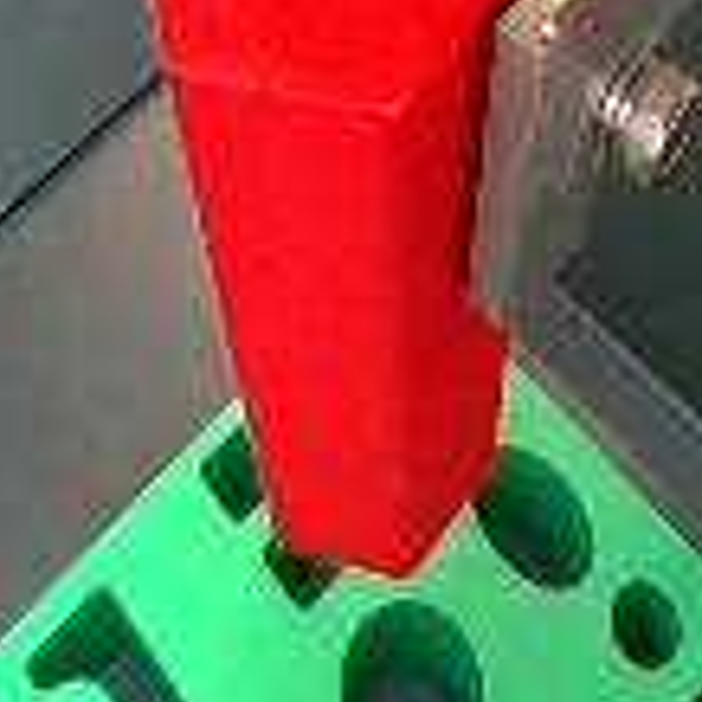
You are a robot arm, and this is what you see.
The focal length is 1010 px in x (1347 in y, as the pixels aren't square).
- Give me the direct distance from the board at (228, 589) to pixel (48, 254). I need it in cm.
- ~20.3 cm.
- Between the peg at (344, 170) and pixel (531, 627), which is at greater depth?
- Pixel (531, 627).
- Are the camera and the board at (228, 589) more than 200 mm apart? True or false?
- True.
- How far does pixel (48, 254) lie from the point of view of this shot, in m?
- ~0.519 m.
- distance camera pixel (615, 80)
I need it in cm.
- ~10.8 cm.
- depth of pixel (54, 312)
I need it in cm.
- ~50.2 cm.
